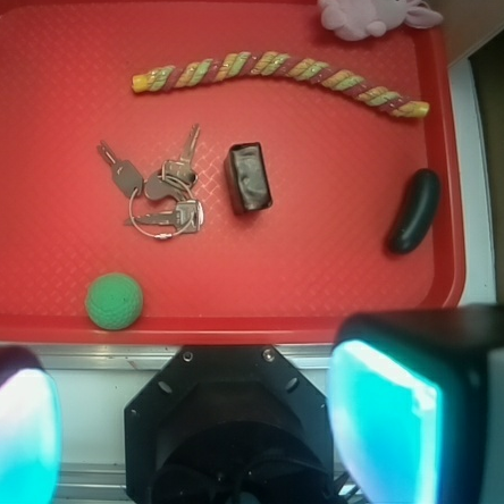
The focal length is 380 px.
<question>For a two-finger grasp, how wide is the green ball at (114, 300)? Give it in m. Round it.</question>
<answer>0.04 meters.</answer>
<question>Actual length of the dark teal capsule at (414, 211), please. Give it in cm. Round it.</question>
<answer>7 centimeters.</answer>
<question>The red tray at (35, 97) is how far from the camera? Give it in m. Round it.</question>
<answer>0.31 meters.</answer>
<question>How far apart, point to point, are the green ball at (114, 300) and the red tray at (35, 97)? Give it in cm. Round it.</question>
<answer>18 centimeters.</answer>
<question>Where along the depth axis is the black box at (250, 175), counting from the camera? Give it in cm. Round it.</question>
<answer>26 centimeters.</answer>
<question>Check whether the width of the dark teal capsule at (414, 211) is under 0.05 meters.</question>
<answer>Yes.</answer>
